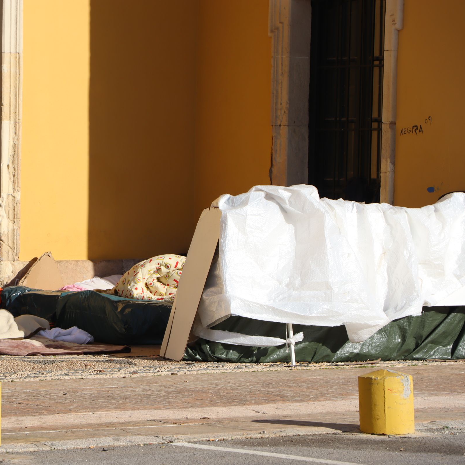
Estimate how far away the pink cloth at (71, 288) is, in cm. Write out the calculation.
Opposite edges: (58, 289), (88, 289)
Physical size ≈ 37.4 cm
Size in the image = 88 − 58 = 30 px
Focal length ≈ 1950 px
Distance = focal length × physical size ÷ size in the image = 1950 × 37.4 ÷ 30 = 2431.0 cm
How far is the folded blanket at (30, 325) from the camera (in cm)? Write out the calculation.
Opposite edges: (19, 329), (45, 319)
Physical size ≈ 27.7 cm
Size in the image = √((45 − 19)² + (329 − 319)²) = 28 px
Distance = focal length × physical size ÷ size in the image = 1950 × 27.7 ÷ 28 = 1929.1 cm
